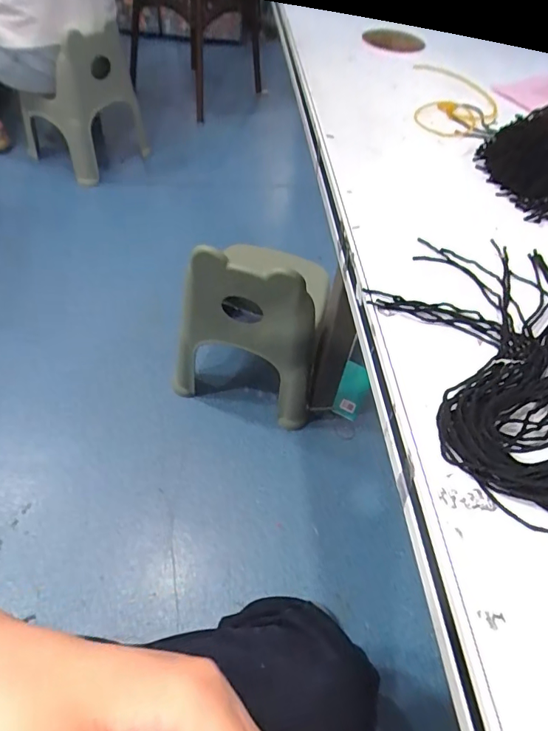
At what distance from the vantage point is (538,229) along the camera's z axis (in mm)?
270

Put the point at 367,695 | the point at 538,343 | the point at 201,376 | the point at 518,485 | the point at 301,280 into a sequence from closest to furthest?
1. the point at 518,485
2. the point at 538,343
3. the point at 367,695
4. the point at 301,280
5. the point at 201,376

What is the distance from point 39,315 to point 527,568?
1.213 meters

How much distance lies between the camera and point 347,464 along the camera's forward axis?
99.3 centimetres

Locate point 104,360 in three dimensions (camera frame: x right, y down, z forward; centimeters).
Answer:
(-39.7, -1.1, 109.7)

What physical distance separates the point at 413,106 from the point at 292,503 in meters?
0.759

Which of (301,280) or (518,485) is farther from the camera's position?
(301,280)

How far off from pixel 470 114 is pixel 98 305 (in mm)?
1069

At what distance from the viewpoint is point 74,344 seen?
1.123m

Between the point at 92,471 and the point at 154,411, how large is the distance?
171 millimetres

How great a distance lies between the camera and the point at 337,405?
1.091m

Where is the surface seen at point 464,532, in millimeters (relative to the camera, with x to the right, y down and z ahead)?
(65, 57, 160)

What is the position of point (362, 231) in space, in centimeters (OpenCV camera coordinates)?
(4.9, -7.4, 25.8)

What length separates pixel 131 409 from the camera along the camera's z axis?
101.6 centimetres

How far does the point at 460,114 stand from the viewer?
0.346 meters

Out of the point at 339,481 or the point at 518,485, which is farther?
the point at 339,481

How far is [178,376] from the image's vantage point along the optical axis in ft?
3.344

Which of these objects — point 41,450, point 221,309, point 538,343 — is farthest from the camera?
point 41,450

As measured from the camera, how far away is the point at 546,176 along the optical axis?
0.273 metres

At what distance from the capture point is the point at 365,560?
88.1 cm

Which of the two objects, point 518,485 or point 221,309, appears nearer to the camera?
point 518,485

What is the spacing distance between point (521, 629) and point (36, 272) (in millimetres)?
1320

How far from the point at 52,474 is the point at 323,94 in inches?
33.84
